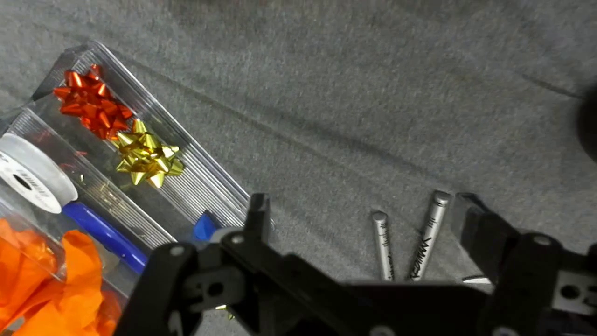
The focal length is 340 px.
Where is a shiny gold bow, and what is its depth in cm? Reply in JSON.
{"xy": [148, 154], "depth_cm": 33.8}
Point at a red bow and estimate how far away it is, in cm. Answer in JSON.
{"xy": [93, 103], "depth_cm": 31.6}
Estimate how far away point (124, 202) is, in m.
0.366
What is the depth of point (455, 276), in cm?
36.9
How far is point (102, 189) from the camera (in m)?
0.360
